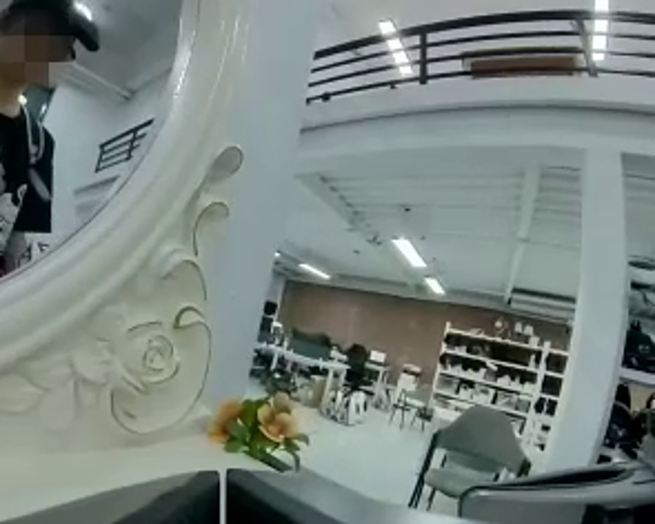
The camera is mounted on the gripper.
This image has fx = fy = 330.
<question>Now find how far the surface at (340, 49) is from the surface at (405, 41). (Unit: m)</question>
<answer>0.61 m.</answer>
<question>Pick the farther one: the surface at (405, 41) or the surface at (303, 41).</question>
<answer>The surface at (405, 41).</answer>
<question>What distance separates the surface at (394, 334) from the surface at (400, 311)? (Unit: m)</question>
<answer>0.36 m.</answer>
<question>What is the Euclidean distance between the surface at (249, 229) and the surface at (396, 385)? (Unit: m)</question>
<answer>5.18 m.</answer>
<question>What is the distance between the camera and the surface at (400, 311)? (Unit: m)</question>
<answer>5.35 m.</answer>
